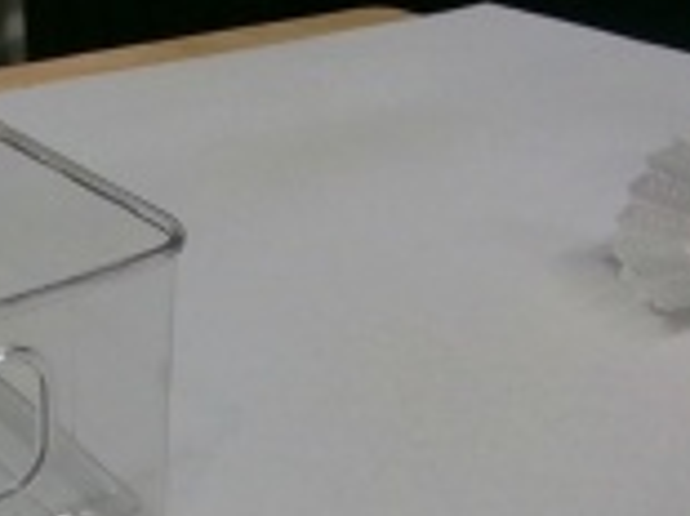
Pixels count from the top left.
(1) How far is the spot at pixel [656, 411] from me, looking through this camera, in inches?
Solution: About 11.5 inches.
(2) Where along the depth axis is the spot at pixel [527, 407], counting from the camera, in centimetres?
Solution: Looks like 28.5 centimetres.
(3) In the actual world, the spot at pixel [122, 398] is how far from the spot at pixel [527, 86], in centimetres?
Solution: Around 43.9 centimetres, point to point.
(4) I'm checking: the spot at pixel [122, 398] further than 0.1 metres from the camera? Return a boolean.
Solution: True
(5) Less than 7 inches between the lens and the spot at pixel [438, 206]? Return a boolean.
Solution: False
